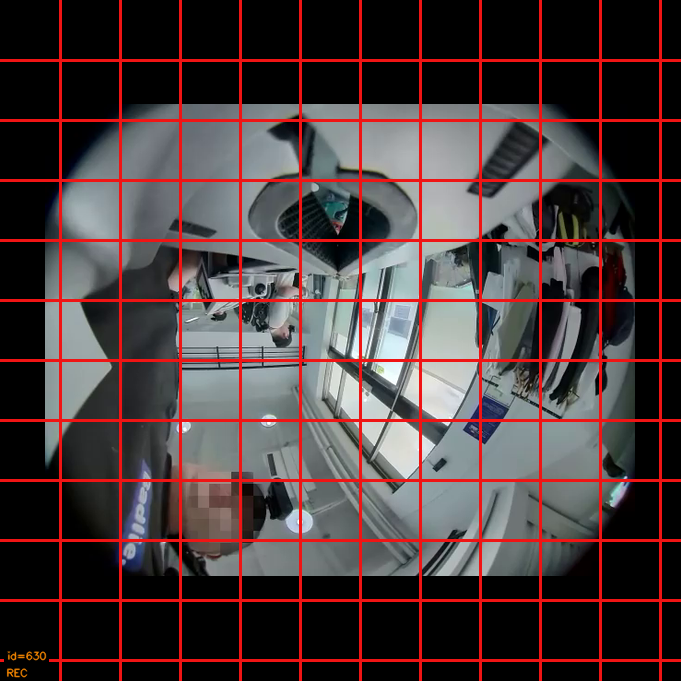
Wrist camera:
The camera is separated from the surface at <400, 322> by 7.4 feet.
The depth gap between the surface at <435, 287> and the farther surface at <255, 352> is 8.8 feet.
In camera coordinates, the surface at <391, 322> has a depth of 7.9 feet.
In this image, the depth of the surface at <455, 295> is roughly 4.9 feet.
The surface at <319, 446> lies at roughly 10.3 feet from the camera.
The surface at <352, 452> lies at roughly 9.5 feet from the camera.
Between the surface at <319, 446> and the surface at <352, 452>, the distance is 2.9 feet.
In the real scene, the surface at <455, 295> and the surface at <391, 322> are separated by 3.8 feet, point to point.
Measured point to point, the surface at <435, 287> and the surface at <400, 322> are 2.6 feet apart.
